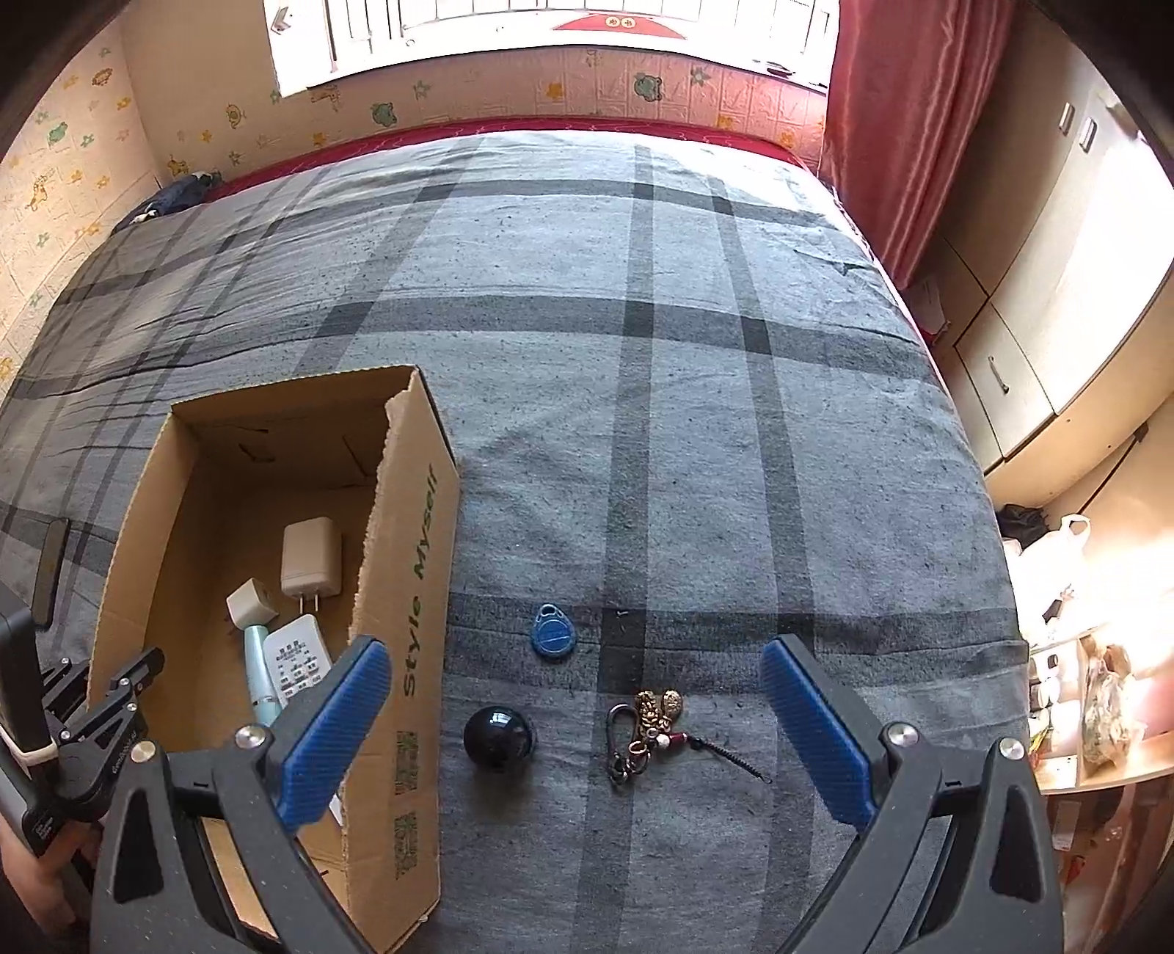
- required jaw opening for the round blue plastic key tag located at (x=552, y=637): 1.1 in
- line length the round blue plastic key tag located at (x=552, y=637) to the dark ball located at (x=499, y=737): 2.9 in
